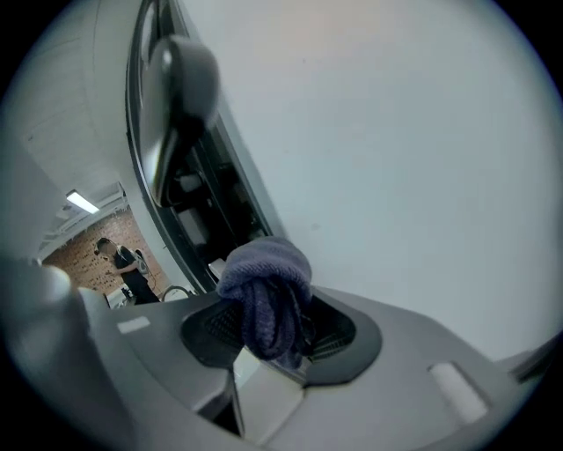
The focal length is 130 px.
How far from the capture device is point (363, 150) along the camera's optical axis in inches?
2.18

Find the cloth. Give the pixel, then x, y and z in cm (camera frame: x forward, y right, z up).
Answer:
[265,295], at (7.8, -1.0, -4.7)

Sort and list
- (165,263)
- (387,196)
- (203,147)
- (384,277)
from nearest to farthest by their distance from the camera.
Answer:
(387,196)
(384,277)
(203,147)
(165,263)

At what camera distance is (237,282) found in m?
0.07

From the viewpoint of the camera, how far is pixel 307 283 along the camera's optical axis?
8.1cm

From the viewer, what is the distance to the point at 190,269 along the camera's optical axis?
0.16 meters

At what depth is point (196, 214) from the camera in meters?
0.14

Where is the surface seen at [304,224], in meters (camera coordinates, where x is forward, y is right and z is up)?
(0.096, 0.017, -0.002)

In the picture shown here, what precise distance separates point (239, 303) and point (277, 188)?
0.08 m

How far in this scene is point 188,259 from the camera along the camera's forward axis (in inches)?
6.13

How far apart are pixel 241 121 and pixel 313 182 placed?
69 mm

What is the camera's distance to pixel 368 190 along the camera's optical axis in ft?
0.21

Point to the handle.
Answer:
(178, 84)

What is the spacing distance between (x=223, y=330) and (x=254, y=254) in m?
0.05

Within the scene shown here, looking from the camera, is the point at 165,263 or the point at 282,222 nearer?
the point at 282,222

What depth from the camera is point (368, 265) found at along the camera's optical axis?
8.3 centimetres

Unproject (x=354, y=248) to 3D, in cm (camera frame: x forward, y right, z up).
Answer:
(8.3, 5.1, -1.9)

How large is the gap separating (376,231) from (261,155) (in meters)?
0.09

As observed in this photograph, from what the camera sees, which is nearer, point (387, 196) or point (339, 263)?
point (387, 196)
